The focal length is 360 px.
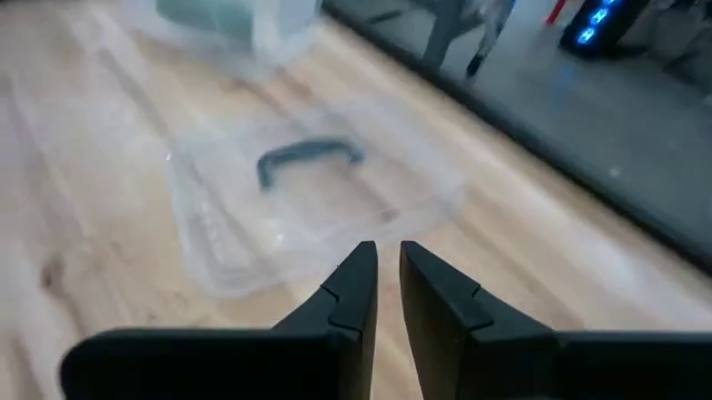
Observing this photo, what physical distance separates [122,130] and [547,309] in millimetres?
441

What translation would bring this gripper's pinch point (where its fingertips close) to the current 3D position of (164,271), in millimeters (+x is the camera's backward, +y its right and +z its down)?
(-174, -160, 37)

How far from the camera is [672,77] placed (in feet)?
8.206

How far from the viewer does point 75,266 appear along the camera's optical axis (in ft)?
0.907

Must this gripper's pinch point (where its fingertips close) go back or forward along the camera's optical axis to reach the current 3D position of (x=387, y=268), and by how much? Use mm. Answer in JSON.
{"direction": "forward", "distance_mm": 202}

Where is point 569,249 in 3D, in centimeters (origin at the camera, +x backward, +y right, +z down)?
(-35.1, 20.9, 4.7)

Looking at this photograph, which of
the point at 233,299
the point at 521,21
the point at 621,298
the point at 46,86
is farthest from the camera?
the point at 521,21

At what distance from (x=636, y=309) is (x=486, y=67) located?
2.202 meters

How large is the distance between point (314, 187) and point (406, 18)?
7.724ft

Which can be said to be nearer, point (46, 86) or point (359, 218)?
point (359, 218)

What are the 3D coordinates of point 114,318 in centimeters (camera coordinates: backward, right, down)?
(-25.7, -17.3, 8.4)

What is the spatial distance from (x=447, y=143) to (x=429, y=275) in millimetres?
366

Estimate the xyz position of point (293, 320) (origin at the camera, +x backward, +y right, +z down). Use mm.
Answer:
(-62, -11, 21)

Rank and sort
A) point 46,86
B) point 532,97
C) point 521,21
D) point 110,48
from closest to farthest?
point 46,86 → point 110,48 → point 532,97 → point 521,21

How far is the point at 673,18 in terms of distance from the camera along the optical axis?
7.803 ft

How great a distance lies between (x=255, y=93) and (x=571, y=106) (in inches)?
87.00

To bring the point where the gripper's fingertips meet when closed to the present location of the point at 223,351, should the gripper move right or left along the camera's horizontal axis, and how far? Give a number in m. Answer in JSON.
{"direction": "left", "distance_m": 0.023}

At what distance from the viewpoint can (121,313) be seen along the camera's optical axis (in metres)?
0.259

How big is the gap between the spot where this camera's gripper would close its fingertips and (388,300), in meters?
0.195

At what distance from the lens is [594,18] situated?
7.363 ft

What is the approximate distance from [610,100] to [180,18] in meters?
2.524

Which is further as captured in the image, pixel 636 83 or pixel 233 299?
pixel 636 83

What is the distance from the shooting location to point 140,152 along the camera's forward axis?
0.354m

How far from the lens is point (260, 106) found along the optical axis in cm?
42.2

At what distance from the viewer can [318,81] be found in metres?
0.468

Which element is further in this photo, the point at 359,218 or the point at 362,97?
the point at 362,97

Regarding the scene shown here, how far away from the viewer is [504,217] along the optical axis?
0.366m
